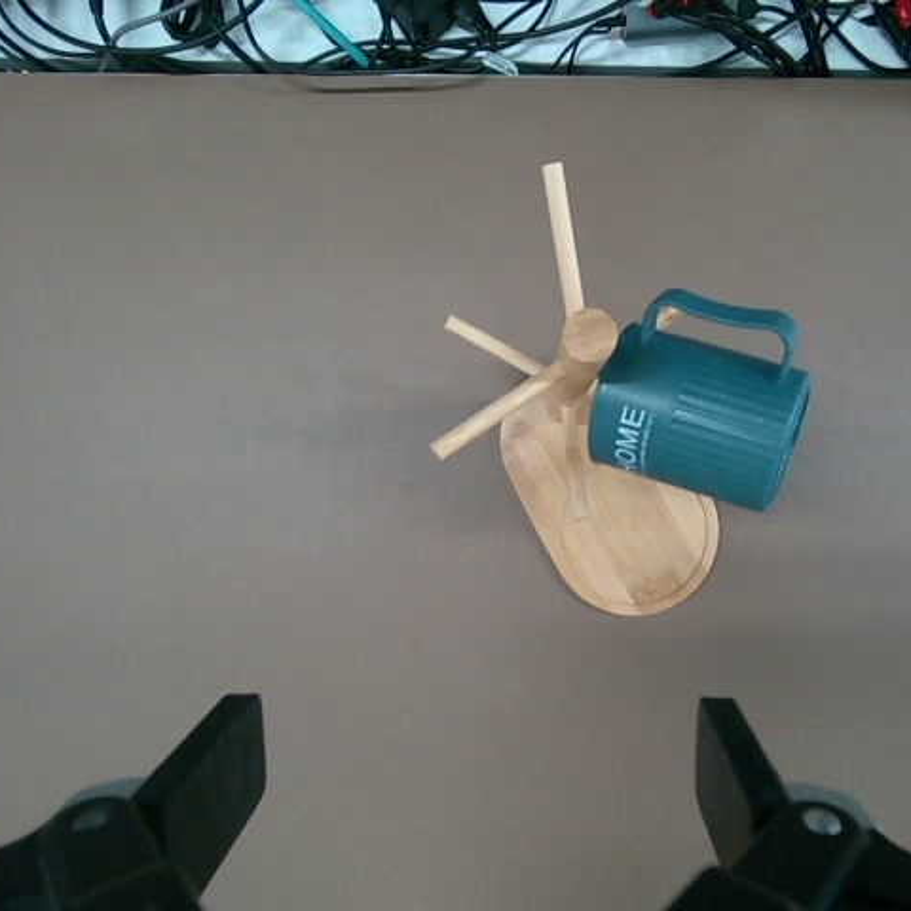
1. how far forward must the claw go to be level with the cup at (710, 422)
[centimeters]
19.7cm
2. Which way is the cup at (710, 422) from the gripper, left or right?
right
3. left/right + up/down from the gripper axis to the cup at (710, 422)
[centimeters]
right: 9.9cm; up: 6.5cm
